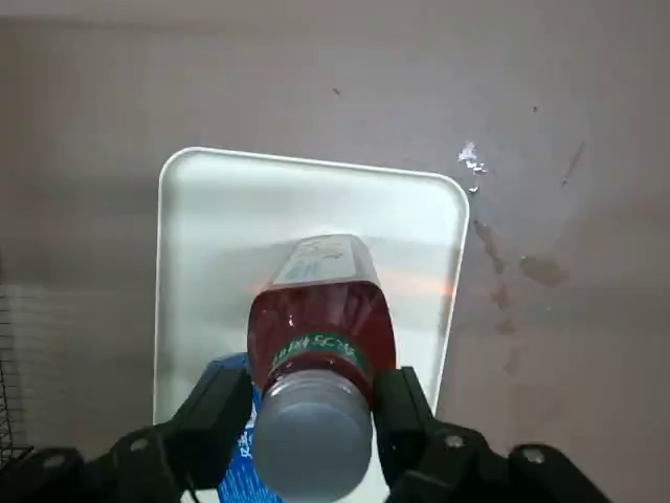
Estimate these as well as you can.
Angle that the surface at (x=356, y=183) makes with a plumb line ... 90°
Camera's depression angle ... 80°
